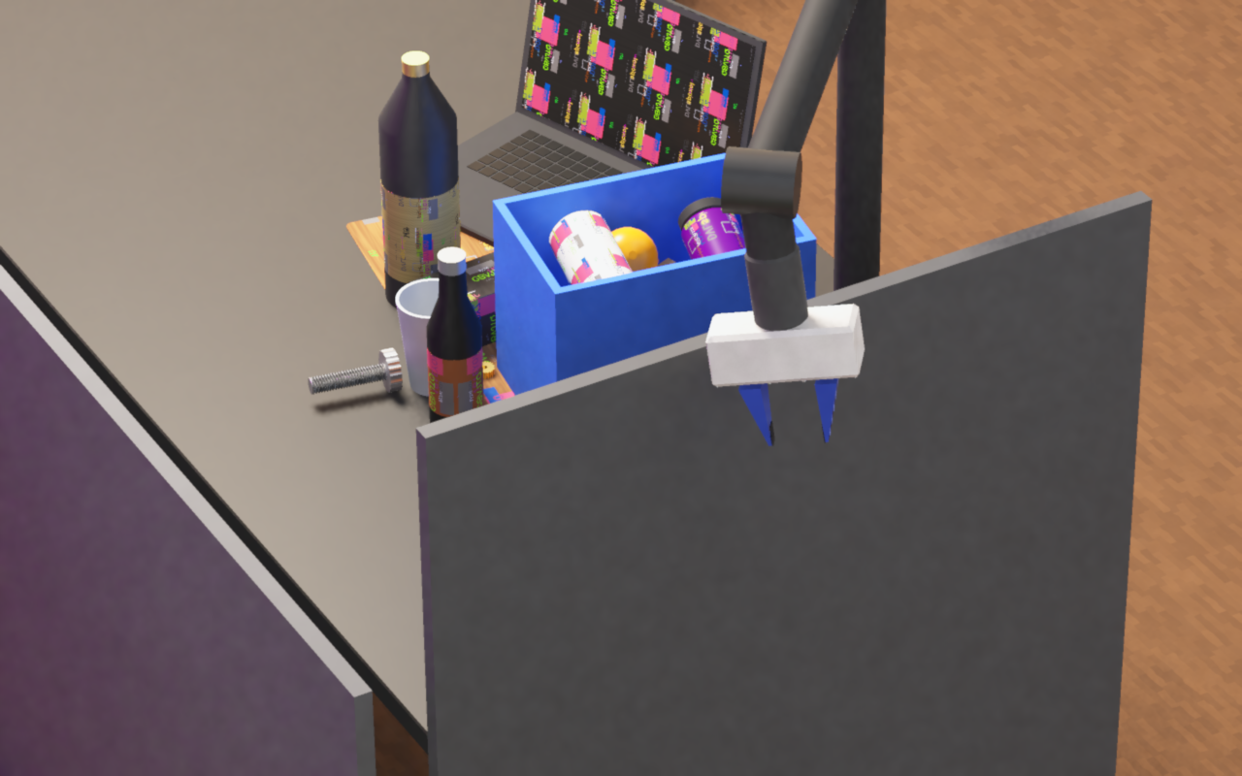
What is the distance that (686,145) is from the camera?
5.69 meters

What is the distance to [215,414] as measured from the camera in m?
5.35

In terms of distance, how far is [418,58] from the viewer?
17.632 feet

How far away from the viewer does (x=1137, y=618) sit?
6.16 meters

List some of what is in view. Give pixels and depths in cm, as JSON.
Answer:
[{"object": "bolt", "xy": [363, 375], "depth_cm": 536.2}]

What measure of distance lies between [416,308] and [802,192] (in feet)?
5.64

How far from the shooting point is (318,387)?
5.35 meters

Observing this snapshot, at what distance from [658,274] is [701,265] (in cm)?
4.9

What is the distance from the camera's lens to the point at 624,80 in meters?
5.73

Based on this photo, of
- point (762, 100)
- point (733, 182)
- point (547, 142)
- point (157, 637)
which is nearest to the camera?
point (733, 182)

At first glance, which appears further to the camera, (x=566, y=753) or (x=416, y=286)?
(x=416, y=286)

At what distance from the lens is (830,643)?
16.586ft

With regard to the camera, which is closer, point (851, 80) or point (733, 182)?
point (733, 182)

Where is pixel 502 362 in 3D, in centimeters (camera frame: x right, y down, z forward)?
(-13.2, -2.9, 539.9)

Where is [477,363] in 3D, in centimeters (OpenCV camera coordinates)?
(-15.5, -2.7, 524.8)

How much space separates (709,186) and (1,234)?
34.24 inches

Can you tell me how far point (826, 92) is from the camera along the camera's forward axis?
7.25m

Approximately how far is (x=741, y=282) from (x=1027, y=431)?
377 millimetres
